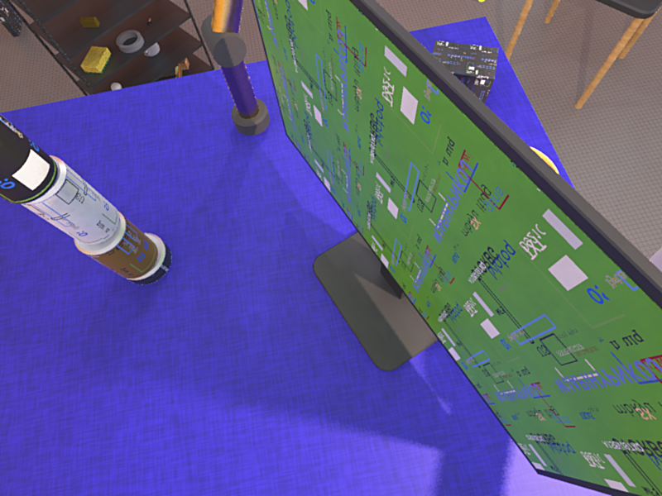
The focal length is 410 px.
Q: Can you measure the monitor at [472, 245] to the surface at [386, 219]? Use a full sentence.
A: The surface at [386, 219] lies at a distance from the monitor at [472, 245] of about 158 mm.
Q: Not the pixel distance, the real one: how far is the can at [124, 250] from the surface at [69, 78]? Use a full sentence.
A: A string stretched from the can at [124, 250] to the surface at [69, 78] would measure 1985 mm.
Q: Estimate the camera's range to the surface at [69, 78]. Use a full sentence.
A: The distance from the camera to the surface at [69, 78] is 2052 mm.
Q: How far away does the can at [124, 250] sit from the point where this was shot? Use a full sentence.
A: In camera coordinates, the can at [124, 250] has a depth of 585 mm.
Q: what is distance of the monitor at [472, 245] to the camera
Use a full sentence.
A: The monitor at [472, 245] sits 315 mm from the camera.
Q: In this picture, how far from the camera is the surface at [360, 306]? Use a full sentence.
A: From the viewpoint of this photo, the surface at [360, 306] is 643 mm away.
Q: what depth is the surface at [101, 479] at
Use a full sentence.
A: The depth of the surface at [101, 479] is 578 mm.
